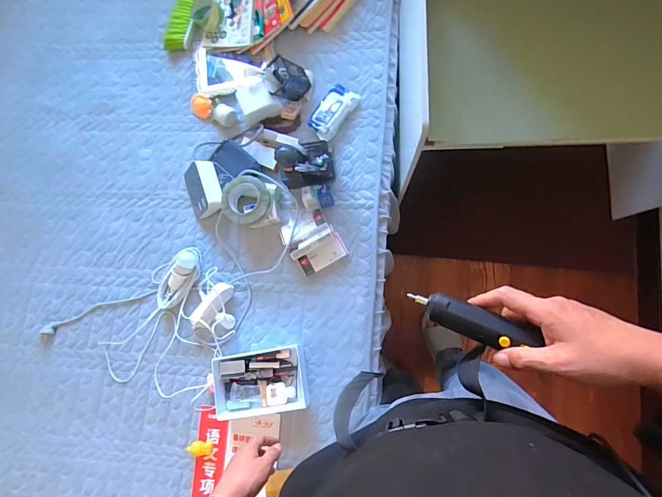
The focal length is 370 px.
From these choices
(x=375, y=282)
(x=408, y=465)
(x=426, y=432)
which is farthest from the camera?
(x=375, y=282)

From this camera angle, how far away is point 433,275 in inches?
53.45

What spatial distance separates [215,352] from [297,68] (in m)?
0.78

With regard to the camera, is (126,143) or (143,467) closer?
(143,467)

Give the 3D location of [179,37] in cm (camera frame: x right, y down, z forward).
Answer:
(-43.2, -60.2, 106.9)

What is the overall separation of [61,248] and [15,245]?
0.440 feet

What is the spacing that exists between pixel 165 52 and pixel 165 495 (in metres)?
1.20

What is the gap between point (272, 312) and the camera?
0.97 m

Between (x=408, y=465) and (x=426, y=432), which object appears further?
(x=426, y=432)

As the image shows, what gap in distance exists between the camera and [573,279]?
1332mm

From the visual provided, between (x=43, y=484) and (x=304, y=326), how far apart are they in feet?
2.58

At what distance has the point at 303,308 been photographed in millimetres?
957

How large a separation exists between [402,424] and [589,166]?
140.5cm

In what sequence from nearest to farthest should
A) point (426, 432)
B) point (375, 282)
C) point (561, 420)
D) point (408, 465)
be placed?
point (408, 465), point (426, 432), point (375, 282), point (561, 420)

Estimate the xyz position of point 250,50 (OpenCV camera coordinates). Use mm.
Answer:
(-226, -556, 1050)

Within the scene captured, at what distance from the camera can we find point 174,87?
1.09 metres

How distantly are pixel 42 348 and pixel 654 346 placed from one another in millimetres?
1259

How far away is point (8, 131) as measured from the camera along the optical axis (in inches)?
44.28

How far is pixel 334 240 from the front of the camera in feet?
3.08

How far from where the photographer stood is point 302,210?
3.143 feet

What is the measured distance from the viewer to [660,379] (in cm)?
29.8

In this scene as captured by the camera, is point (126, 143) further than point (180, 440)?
Yes

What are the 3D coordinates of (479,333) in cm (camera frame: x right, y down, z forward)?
(15.4, 8.9, 38.9)
